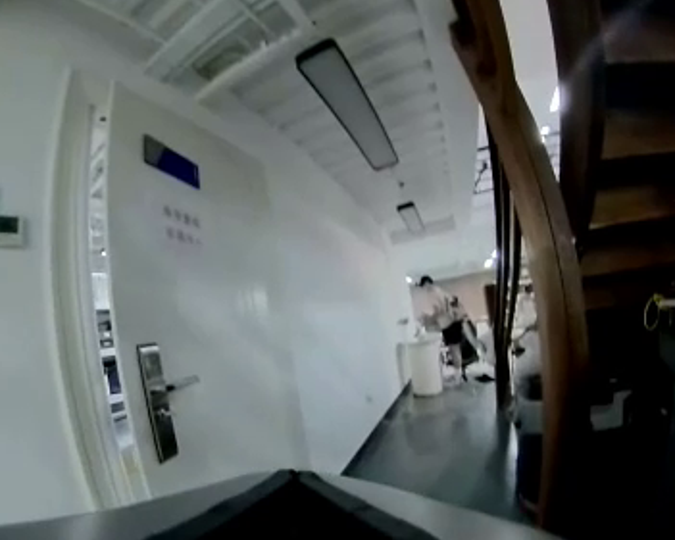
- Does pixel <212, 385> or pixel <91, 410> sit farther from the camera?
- pixel <212, 385>
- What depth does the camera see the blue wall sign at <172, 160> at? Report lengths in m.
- 0.95 m
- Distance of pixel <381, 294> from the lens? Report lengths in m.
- 3.64 m
